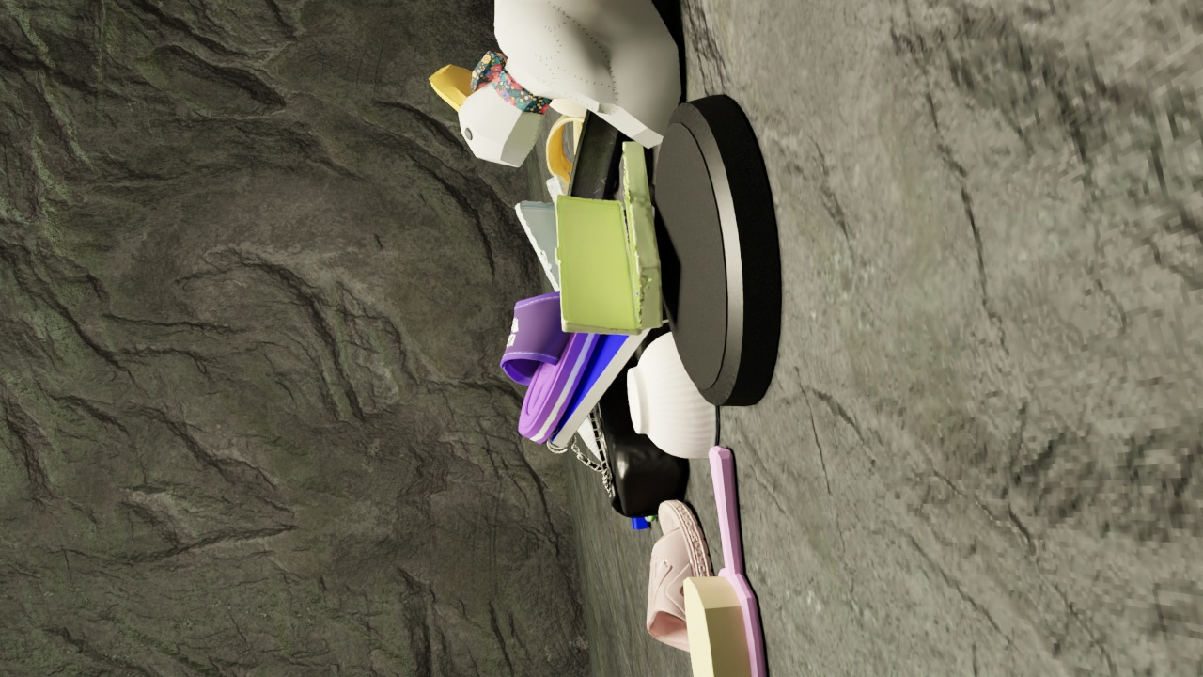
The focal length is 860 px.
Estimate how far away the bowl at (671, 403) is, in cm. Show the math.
Edges: (644, 349), (707, 456)
Real size ≈ 11.1 cm
Size in pixels = sqrt((707 - 644)^2 + (456 - 349)^2) = 124 px
Distance from the camera = focal length * real size / size in pixels = 860 * 11.1 / 124 = 77.0 cm
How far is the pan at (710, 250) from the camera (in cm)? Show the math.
Edges: (702, 97), (735, 405)
Real size ≈ 24.9 cm
Size in pixels = sqrt((735 - 702)^2 + (405 - 97)^2) = 310 px
Distance from the camera = focal length * real size / size in pixels = 860 * 24.9 / 310 = 69.1 cm
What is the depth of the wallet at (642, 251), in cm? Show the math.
Edges: (638, 198), (651, 329)
Real size ≈ 12.8 cm
Size in pixels = sqrt((651 - 638)^2 + (329 - 198)^2) = 132 px
Distance from the camera = focal length * real size / size in pixels = 860 * 12.8 / 132 = 83.4 cm
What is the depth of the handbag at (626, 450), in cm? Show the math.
Edges: (617, 376), (683, 500)
Real size ≈ 15.2 cm
Size in pixels = sqrt((683 - 617)^2 + (500 - 376)^2) = 140 px
Distance from the camera = focal length * real size / size in pixels = 860 * 15.2 / 140 = 93.4 cm
